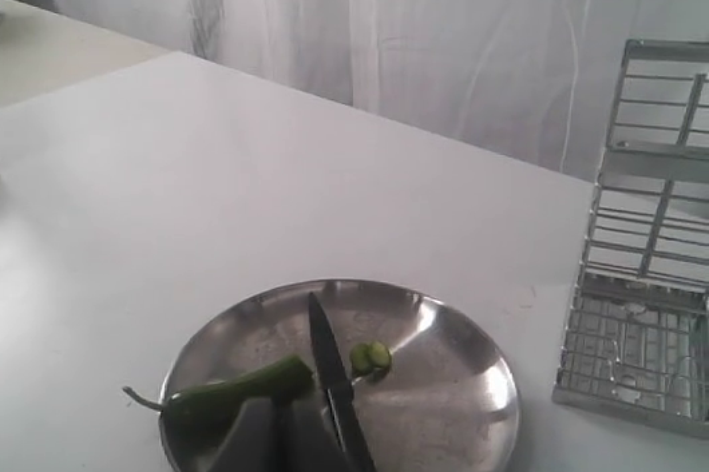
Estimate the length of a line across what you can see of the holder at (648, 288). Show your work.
Actual size ≈ 25.1 cm
Edges: (630, 40), (630, 420)
Apparent size = 420 - 40 = 380 px
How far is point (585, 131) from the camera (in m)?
0.86
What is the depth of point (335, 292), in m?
0.56
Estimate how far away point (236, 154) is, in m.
0.86
